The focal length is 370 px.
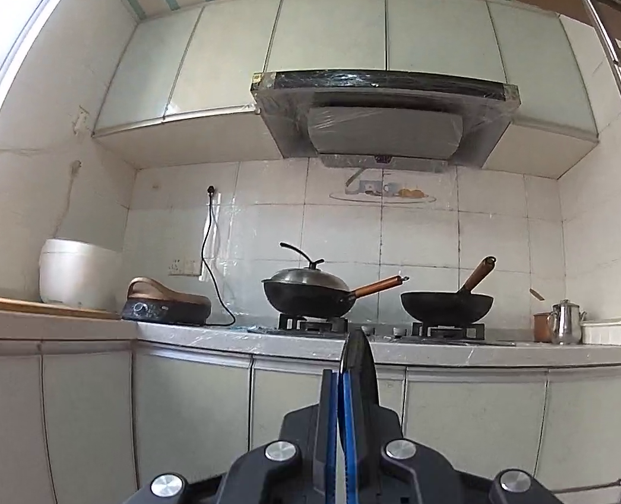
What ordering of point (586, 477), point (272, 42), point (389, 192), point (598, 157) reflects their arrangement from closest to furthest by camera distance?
1. point (586, 477)
2. point (598, 157)
3. point (272, 42)
4. point (389, 192)

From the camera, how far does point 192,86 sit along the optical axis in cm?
132.6

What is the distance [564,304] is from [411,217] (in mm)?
718

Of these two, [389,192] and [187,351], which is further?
[389,192]

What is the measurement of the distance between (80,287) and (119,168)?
0.812 meters

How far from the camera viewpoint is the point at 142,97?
1366mm

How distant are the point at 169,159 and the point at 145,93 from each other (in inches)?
14.70

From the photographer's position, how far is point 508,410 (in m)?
0.774

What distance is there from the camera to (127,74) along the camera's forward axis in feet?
4.672

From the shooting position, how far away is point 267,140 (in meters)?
1.466

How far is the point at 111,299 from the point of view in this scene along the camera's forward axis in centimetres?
110.7

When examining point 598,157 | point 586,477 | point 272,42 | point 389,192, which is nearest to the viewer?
point 586,477

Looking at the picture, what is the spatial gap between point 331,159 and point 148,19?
1277 millimetres

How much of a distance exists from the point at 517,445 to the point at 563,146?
3.619ft

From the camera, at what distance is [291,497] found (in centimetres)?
6.5

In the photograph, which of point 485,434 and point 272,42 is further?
point 272,42

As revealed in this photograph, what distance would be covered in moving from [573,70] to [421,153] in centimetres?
79.8

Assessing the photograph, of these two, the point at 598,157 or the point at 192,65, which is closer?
the point at 598,157

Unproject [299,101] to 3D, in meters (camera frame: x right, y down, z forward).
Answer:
(-0.046, -0.537, 1.220)

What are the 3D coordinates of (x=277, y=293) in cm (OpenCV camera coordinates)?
(-10.7, 13.4, 117.1)

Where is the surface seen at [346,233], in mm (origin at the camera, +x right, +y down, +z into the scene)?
(149, -79, 1522)

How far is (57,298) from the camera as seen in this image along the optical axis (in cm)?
100.1

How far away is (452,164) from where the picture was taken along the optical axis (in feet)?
4.951
